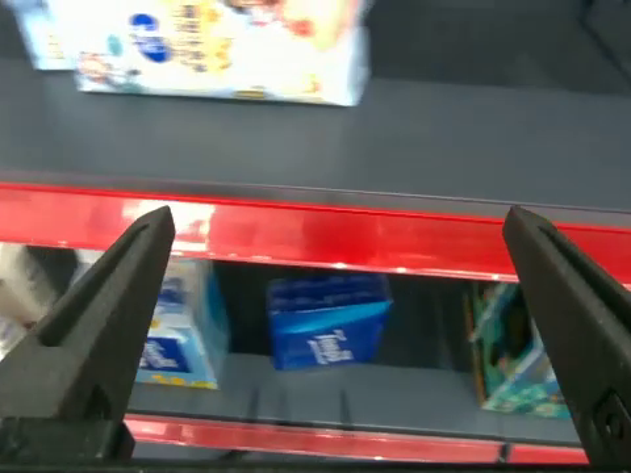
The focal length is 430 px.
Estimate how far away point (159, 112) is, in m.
0.287
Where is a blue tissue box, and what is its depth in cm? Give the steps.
Pixel: (329, 309)
Endpoints: (271, 326), (384, 316)
Size in pixels = sqrt((384 - 271)^2 + (326 - 316)^2) = 113 px
Actual size: about 12.9 cm
Distance = focal length * actual size / size in pixels = 430 * 12.9 / 113 = 49.1 cm
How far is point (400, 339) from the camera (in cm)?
60.2
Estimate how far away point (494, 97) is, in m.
0.299
